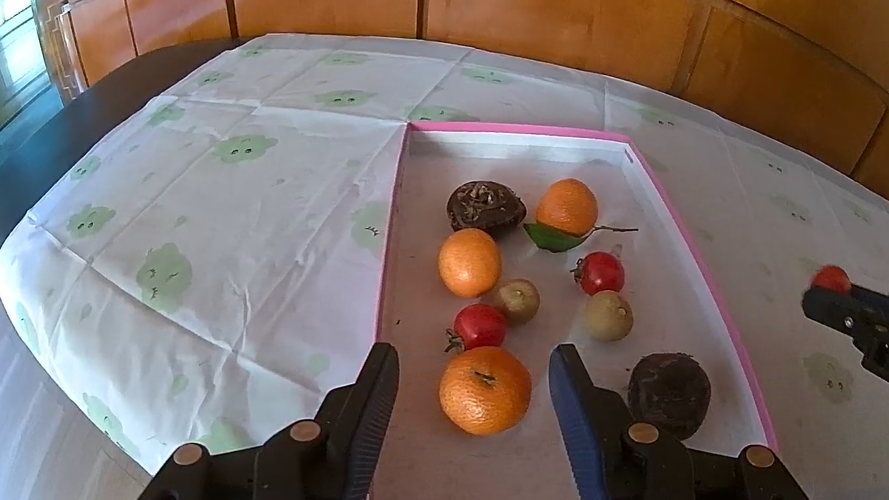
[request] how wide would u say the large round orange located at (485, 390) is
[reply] Roughly 3.9 cm.
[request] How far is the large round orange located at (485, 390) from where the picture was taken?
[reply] I'd estimate 15.8 cm.
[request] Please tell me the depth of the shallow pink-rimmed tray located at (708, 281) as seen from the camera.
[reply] 22.0 cm, roughly.
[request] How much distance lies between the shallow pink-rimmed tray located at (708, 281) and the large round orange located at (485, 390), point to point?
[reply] Roughly 15.7 cm in a straight line.
